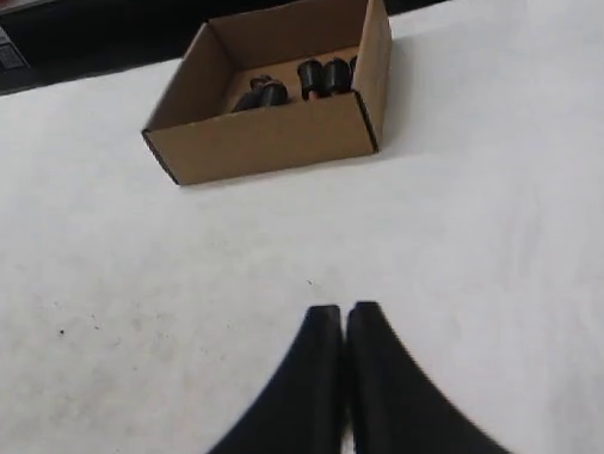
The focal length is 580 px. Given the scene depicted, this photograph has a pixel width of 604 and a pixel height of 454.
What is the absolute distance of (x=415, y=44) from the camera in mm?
486

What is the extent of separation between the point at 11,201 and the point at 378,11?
0.346 metres

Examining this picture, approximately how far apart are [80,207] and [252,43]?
194 millimetres

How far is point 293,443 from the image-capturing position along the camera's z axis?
0.080 meters

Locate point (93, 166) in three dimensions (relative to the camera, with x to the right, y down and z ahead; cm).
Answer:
(-17.7, -5.2, 51.1)

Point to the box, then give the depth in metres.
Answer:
(270,142), 0.373 metres

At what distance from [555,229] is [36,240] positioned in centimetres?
36.7

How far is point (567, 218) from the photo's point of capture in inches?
11.73

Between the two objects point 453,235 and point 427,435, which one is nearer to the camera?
point 427,435

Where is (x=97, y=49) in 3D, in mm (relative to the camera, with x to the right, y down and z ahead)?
(-239, -208, 693)

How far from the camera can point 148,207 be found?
1.438ft

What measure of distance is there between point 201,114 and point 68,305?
0.554 feet

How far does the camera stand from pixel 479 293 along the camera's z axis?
283 millimetres

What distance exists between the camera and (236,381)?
29.6cm

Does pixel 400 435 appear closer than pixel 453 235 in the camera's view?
Yes

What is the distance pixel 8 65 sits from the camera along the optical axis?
2.412 feet

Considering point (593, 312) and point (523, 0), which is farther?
point (523, 0)

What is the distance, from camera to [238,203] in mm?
403
